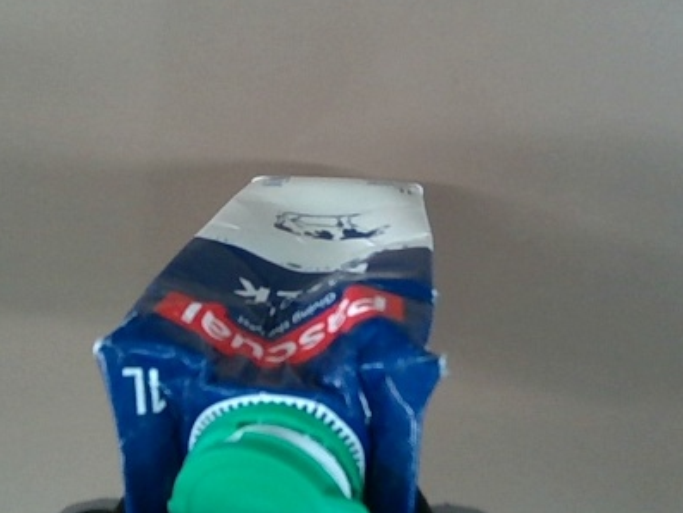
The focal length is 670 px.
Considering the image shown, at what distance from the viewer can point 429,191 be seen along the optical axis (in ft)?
1.08

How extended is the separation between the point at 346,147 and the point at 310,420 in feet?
0.74

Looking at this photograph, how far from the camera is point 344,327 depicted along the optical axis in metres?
0.13

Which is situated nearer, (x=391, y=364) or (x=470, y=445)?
(x=391, y=364)

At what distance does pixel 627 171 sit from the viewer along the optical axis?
323mm

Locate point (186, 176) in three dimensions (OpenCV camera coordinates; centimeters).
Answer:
(-7.7, -4.0, 33.0)

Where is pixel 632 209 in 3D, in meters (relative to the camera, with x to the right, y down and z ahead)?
(0.144, -0.024, 0.330)

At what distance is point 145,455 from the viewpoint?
0.386 ft

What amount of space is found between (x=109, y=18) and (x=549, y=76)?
20.6 cm

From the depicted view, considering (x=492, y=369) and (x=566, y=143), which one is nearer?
(x=566, y=143)

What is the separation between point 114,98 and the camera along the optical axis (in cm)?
31.6

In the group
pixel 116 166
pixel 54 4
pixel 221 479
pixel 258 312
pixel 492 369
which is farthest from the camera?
pixel 492 369

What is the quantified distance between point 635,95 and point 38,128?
28.7cm

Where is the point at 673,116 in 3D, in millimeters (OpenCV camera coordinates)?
(156, -66, 312)

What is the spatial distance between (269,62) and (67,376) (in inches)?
8.31

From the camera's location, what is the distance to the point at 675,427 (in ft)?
1.24

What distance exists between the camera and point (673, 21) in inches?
11.65

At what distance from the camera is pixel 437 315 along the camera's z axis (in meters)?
0.36

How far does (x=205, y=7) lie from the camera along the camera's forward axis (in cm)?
29.9

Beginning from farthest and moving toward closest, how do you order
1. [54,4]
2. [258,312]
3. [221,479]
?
[54,4], [258,312], [221,479]

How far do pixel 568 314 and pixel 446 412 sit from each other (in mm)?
87

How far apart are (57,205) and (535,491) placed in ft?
1.03
